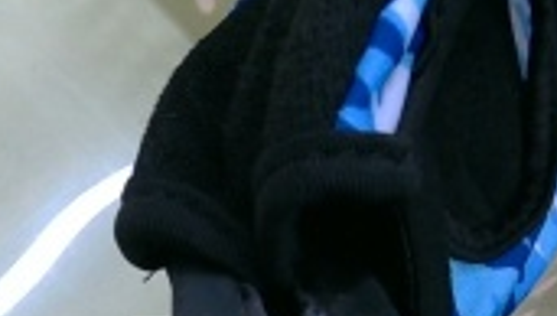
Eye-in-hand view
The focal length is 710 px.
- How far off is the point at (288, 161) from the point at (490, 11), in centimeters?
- Approximately 4.3 cm.
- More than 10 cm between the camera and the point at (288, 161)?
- No
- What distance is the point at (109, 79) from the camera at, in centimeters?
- Roughly 25.4 cm.
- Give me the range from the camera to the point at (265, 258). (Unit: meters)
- Depth: 0.087 m.
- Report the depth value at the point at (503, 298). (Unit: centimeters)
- Estimated at 10.5 cm.
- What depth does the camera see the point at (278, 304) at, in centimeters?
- 8.6 cm from the camera.
